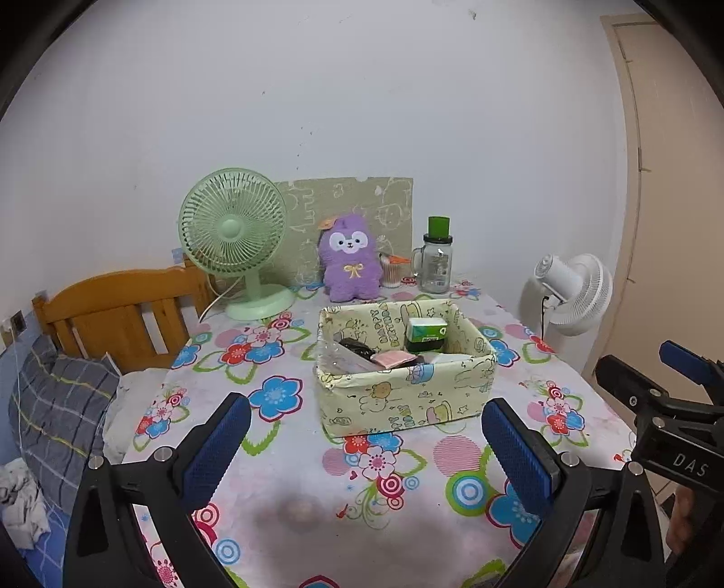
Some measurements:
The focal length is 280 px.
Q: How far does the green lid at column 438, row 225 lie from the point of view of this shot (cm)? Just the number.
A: 61.2
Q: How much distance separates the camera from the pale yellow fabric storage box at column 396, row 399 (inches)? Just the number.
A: 11.1
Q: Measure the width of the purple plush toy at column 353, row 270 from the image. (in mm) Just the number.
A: 132
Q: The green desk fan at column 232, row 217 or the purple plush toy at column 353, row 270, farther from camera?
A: purple plush toy
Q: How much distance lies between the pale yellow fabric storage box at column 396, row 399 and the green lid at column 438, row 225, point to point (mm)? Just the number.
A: 467
